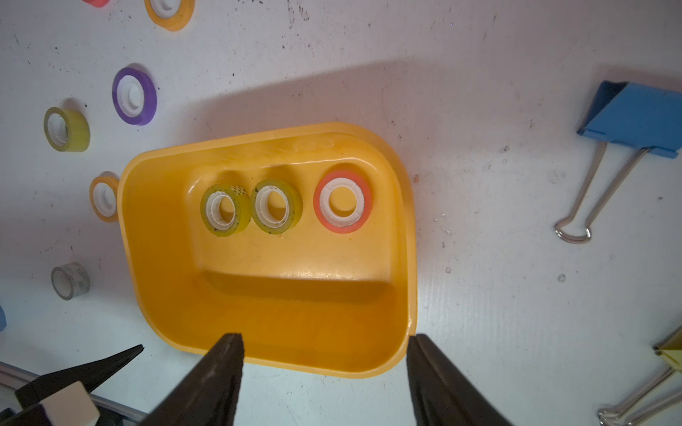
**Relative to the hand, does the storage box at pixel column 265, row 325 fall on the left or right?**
left

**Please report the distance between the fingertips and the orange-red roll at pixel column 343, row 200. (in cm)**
13.6

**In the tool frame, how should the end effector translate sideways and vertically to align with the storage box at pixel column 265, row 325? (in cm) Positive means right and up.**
[-6.4, -10.1]

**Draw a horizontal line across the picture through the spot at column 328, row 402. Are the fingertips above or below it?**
above

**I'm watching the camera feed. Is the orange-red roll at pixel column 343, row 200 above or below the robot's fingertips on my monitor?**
above

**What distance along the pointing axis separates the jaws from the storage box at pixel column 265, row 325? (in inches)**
3.7

